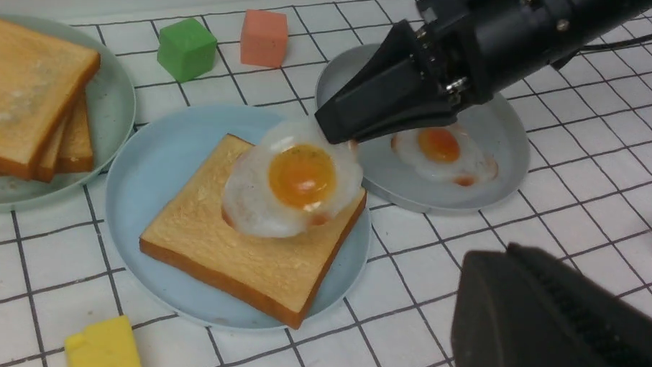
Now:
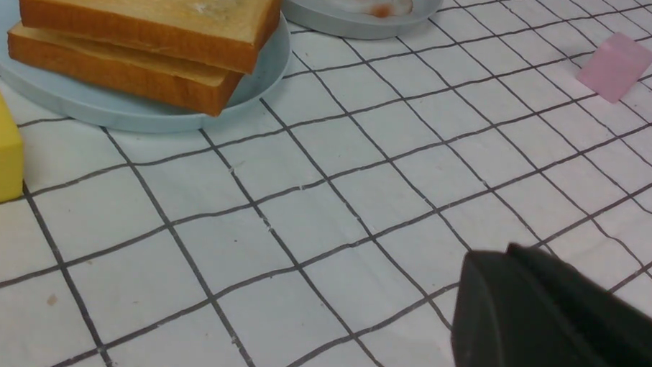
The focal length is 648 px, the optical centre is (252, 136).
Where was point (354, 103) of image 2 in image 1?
[424, 293]
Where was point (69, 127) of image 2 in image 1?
[180, 325]
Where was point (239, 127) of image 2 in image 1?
[317, 323]
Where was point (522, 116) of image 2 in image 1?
hidden
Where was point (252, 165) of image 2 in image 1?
[324, 365]
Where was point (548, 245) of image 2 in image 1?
out of view
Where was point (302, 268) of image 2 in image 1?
out of view
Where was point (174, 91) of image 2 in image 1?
[263, 304]
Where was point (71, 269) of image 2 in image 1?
out of view
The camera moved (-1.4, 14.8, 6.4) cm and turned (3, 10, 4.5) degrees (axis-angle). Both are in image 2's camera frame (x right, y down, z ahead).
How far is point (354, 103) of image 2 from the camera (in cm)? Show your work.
Same point in image 1: (424, 293)
Lens distortion: small
With the camera's turn undone = (424, 293) rotated by (-3, -10, -4.5) degrees = (321, 314)
Shift in y = 314 - 103 = 211 px
Pixels from centre = 314 - 136 = 178 px
Depth = (focal length * move down - pixels from centre * move ahead) / shift = (648 * 14.8 - 178 * 6.4) / 211 = (9590.4 - 1139.2) / 211 = 8451.2 / 211 = 40.1 cm
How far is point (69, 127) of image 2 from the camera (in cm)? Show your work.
Same point in image 1: (180, 325)
Lens distortion: small
With the camera's turn undone = (180, 325) rotated by (-3, -10, -4.5) degrees = (77, 380)
Shift in y = 380 - 127 = 253 px
Pixels from centre = 380 - 136 = 244 px
Depth = (focal length * move down - pixels from centre * move ahead) / shift = (648 * 14.8 - 244 * 6.4) / 253 = (9590.4 - 1561.6) / 253 = 8028.8 / 253 = 31.7 cm
